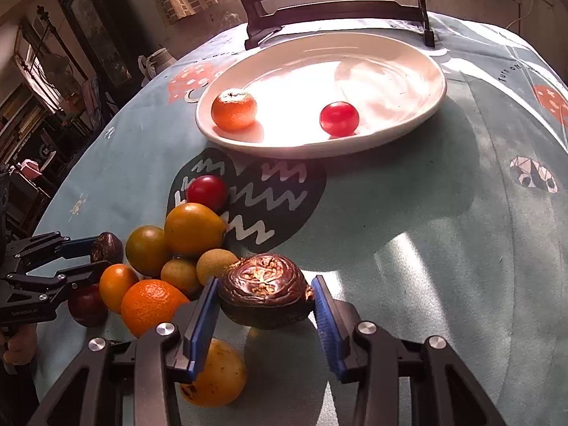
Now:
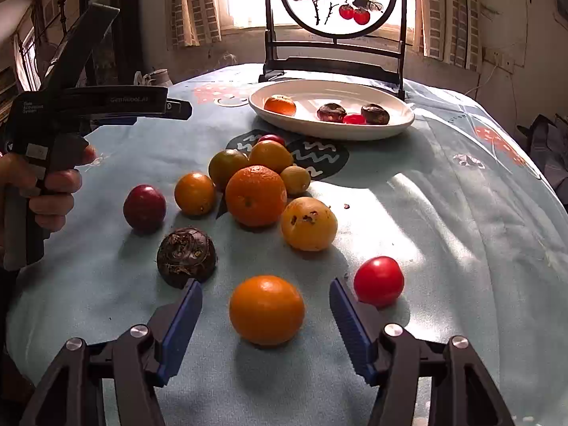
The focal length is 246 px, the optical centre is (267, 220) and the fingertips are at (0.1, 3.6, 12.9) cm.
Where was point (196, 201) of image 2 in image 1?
[117, 305]
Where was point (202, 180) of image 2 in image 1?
[120, 276]
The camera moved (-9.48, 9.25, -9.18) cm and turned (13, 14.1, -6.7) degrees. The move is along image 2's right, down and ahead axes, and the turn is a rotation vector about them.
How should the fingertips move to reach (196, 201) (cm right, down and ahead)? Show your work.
In image 1: (117, 305)
Lens distortion: too large to triangulate
Estimated depth: about 19.3 cm
Right of the camera: about -5.8 cm
Down from the camera: about -1.5 cm
Offset = (right, down, depth) - fingertips = (-5.8, -1.5, 19.3) - (0.1, 3.6, 12.9) = (-5.9, -5.1, 6.4) cm
Between the fingers? no
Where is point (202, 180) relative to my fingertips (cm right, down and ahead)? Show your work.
In image 1: (120, 276)
Lens distortion: too large to triangulate
Estimated depth: about 19.7 cm
Right of the camera: about -5.4 cm
Down from the camera: about -3.3 cm
Offset = (right, down, depth) - fingertips = (-5.4, -3.3, 19.7) - (0.1, 3.6, 12.9) = (-5.5, -6.9, 6.8) cm
Between the fingers? no
